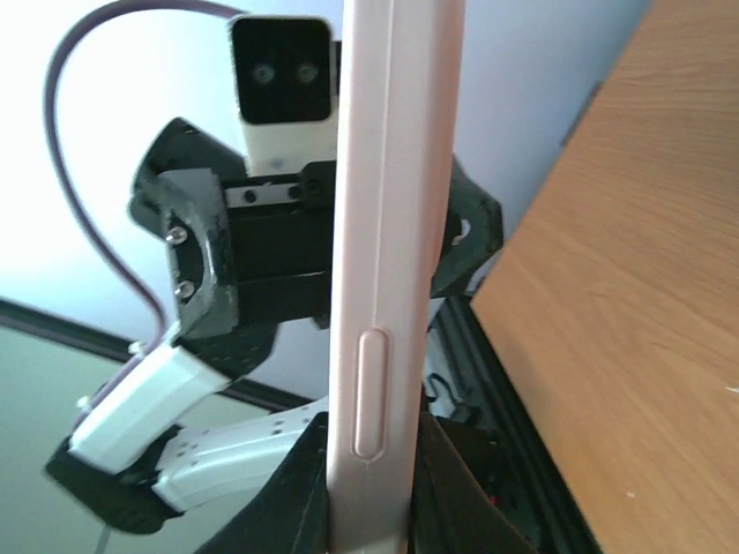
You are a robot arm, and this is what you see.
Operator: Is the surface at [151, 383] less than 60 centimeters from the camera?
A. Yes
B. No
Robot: A. Yes
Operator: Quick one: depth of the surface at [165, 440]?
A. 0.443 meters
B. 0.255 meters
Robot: A. 0.443 meters
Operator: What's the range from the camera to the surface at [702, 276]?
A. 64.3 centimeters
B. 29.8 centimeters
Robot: B. 29.8 centimeters
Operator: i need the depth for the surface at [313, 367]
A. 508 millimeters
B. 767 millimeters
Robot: B. 767 millimeters
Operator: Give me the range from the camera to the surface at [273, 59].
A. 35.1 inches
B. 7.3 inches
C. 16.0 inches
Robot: B. 7.3 inches
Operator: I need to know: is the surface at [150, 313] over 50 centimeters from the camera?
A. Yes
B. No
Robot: A. Yes
